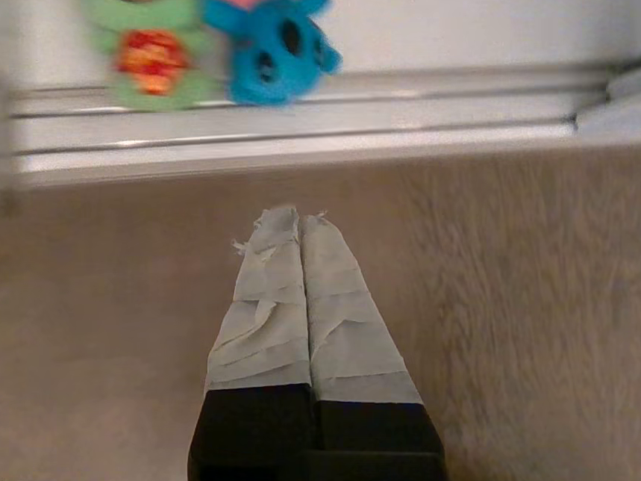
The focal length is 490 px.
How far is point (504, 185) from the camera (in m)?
0.69
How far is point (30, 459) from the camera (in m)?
0.60
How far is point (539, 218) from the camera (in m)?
0.70
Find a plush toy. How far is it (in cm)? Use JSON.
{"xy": [143, 1], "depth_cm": 47.6}
